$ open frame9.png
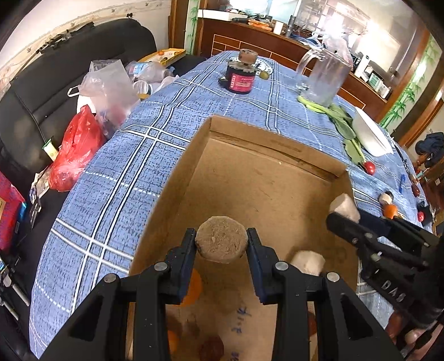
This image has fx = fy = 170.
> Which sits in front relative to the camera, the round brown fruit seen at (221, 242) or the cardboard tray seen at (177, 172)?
round brown fruit
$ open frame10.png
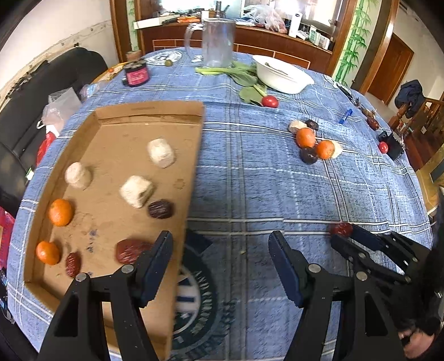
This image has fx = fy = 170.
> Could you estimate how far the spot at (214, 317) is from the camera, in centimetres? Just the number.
12.5
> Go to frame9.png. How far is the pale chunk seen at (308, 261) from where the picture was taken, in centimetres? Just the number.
13.1
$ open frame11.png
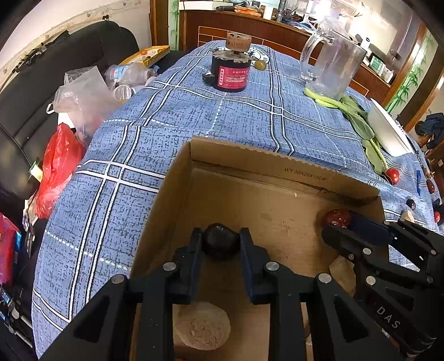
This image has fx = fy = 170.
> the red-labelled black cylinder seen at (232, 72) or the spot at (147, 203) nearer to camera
spot at (147, 203)
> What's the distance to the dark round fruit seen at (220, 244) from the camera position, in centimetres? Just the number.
11.0
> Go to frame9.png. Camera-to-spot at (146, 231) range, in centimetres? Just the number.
12.0
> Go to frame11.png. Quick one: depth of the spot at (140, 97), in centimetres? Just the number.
19.5
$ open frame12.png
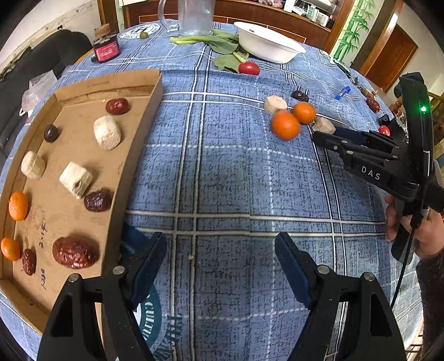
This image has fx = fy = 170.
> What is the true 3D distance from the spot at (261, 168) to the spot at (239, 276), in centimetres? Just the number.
10.2
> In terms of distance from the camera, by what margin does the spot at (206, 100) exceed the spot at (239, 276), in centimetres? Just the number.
7.8
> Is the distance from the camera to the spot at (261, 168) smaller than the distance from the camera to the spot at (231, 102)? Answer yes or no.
yes
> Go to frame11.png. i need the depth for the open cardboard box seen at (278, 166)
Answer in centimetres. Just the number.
13.7
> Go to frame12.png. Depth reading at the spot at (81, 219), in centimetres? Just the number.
12.0
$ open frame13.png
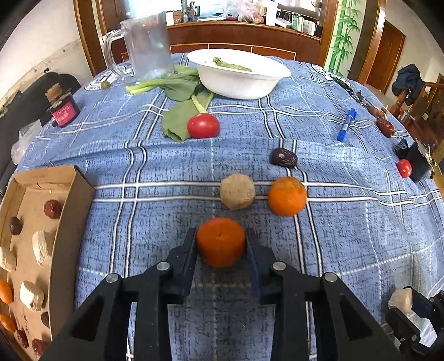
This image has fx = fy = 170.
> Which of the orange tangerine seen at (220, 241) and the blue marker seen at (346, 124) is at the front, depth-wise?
orange tangerine
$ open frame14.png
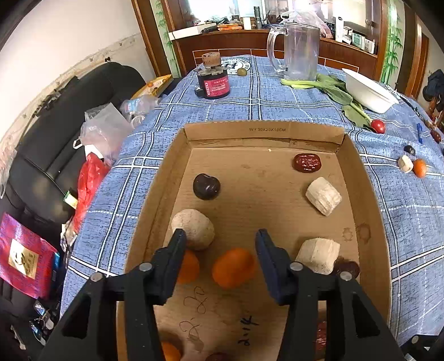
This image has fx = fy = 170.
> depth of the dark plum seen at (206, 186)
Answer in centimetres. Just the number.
16.4
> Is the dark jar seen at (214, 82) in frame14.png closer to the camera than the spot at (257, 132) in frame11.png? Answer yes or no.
no
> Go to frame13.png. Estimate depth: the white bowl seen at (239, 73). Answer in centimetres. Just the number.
17.7
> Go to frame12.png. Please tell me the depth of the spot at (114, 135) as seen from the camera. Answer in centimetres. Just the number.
14.5
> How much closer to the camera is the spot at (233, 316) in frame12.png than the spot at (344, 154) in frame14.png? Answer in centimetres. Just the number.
6.2
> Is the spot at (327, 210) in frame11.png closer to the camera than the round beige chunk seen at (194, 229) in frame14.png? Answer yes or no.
no
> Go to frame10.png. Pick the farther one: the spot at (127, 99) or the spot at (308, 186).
spot at (127, 99)
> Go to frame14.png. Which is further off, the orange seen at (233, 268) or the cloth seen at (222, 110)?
cloth
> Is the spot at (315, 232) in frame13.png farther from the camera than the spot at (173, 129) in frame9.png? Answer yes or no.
no
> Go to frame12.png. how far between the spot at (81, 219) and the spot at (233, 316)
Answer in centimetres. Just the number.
15.9
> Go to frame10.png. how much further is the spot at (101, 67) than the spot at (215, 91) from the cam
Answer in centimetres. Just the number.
50.0
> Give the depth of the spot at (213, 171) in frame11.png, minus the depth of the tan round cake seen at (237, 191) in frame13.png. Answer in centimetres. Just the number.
2.5
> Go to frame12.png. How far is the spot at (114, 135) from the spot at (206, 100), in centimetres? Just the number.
11.8
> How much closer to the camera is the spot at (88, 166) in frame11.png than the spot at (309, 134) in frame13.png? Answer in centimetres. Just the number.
5.4
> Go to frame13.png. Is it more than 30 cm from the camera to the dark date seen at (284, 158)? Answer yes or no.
no
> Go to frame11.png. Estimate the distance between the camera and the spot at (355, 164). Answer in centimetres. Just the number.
16.5
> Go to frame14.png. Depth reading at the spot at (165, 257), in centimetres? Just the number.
8.3
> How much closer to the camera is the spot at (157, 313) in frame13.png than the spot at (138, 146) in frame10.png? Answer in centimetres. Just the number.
18.1
